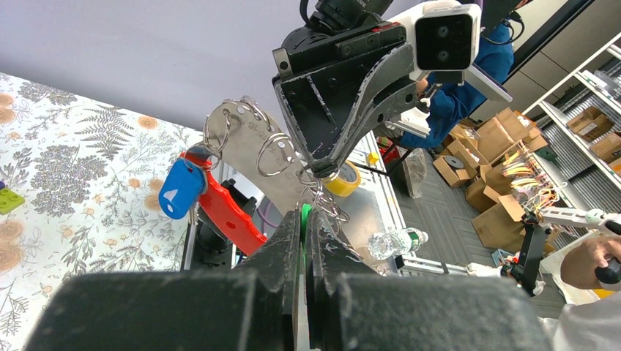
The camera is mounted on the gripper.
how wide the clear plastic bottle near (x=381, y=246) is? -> 5.8 cm
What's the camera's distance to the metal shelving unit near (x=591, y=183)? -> 324.6 cm
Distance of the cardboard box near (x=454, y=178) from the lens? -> 315.8 cm
